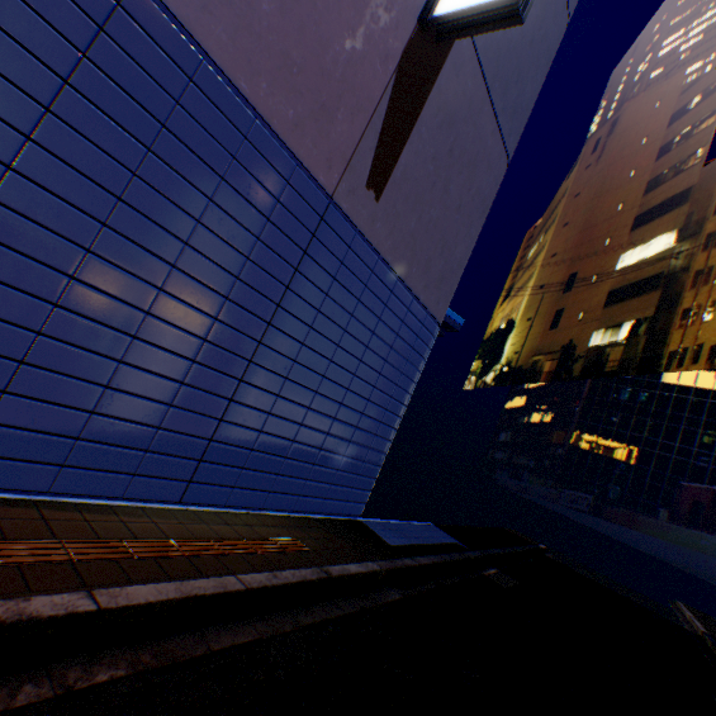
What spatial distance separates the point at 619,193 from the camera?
111 ft

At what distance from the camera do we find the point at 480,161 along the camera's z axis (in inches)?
342

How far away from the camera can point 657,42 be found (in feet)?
130

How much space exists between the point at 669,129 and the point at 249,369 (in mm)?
40069

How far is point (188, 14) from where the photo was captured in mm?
3847

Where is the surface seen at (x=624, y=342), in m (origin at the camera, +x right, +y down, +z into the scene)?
(16.80, -0.94, 24.91)

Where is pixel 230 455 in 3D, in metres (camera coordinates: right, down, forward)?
(-1.71, 1.31, 5.55)

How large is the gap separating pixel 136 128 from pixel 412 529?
9242 mm

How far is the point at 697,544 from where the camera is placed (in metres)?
77.7

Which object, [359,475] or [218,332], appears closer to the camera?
[218,332]

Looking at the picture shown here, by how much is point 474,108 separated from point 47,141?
7452 mm

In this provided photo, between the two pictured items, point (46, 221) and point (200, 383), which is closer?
point (46, 221)

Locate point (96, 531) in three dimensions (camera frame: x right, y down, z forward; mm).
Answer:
(-2353, 1570, 3790)

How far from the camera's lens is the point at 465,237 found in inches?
355

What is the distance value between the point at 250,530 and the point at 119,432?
81.5 inches

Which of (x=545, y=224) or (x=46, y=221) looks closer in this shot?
(x=46, y=221)

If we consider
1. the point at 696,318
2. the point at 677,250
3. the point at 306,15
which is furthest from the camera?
the point at 677,250

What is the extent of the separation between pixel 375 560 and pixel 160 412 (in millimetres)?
3909

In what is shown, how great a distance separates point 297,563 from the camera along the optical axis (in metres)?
4.97

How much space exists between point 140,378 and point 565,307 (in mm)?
36469

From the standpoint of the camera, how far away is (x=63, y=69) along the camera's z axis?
10.8ft

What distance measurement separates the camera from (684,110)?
1159 inches

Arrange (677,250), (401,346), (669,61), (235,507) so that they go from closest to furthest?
(235,507), (401,346), (677,250), (669,61)
